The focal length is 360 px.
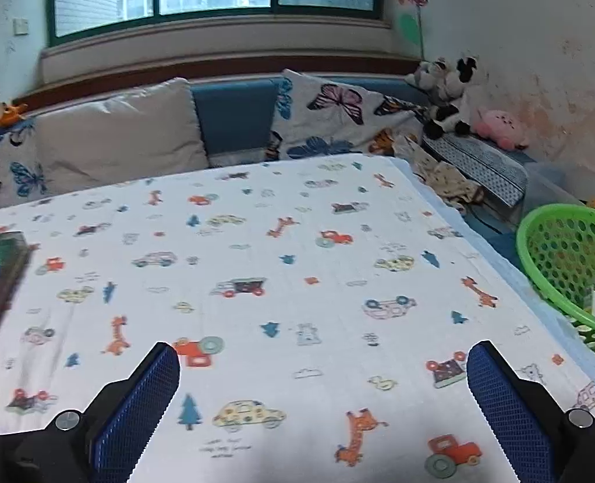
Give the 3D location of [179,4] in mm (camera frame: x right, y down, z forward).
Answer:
(-691, -1332, 1629)

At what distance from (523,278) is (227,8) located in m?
2.028

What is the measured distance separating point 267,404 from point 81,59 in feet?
6.648

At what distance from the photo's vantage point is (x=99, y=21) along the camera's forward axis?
154.3 cm

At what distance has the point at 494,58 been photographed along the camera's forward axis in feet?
3.803

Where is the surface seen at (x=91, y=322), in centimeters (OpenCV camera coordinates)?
(-21.1, 8.1, 31.6)

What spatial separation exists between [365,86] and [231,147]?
1.936 feet

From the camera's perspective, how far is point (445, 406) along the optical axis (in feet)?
0.790

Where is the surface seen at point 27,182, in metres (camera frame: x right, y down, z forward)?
(-0.967, -0.211, 0.998)

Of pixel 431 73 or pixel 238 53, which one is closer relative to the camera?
pixel 431 73

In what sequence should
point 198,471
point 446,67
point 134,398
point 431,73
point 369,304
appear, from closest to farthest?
point 134,398 → point 198,471 → point 369,304 → point 431,73 → point 446,67

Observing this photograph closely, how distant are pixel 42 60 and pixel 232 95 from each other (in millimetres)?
1294

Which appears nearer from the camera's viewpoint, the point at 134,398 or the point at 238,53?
the point at 134,398

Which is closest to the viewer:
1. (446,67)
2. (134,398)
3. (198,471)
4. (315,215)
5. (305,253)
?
(134,398)

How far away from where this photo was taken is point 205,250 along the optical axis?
16.40 inches

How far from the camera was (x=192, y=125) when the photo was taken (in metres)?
1.165

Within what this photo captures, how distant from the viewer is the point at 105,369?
26.9 cm

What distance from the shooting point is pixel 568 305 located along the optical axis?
291mm

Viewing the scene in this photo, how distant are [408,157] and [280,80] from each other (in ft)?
1.795

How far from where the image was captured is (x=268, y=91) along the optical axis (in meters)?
1.229

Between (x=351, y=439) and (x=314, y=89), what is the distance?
1.194 m

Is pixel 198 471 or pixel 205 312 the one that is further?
pixel 205 312

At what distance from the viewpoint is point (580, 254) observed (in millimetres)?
453
